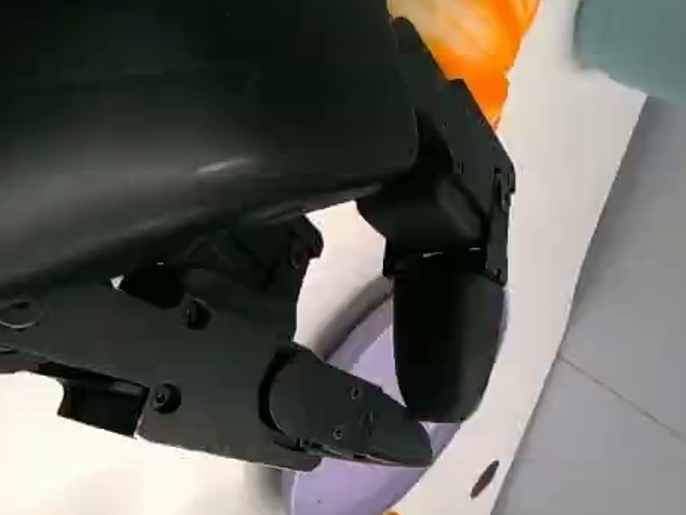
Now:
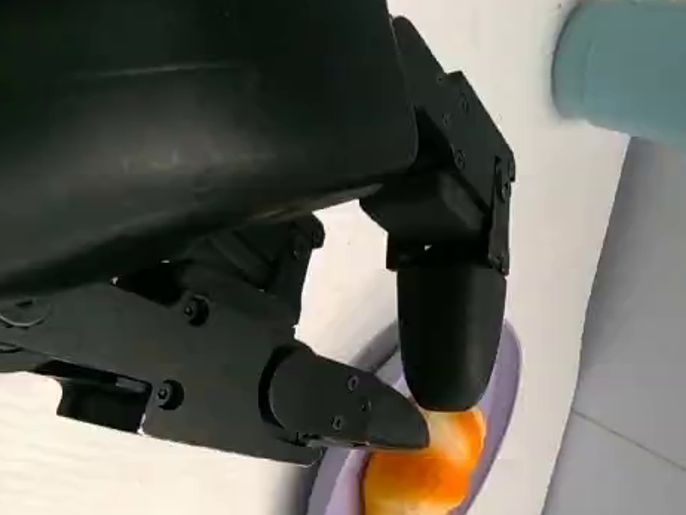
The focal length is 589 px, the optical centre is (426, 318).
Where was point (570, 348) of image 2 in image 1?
[563, 296]
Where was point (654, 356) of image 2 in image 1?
[644, 312]
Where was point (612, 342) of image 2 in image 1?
[605, 293]
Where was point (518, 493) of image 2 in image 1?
[497, 430]
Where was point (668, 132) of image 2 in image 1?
out of view
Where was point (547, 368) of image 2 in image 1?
[537, 316]
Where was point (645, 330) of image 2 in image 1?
[638, 285]
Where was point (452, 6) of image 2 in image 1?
out of view
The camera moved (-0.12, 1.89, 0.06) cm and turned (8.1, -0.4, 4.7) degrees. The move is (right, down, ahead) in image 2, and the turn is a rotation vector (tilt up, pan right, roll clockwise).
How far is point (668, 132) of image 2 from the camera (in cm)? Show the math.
Same point in image 1: out of view, so can't triangulate
Depth: about 31.1 cm
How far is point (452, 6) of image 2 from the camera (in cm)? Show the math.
Same point in image 1: out of view, so can't triangulate
Depth: about 25.7 cm
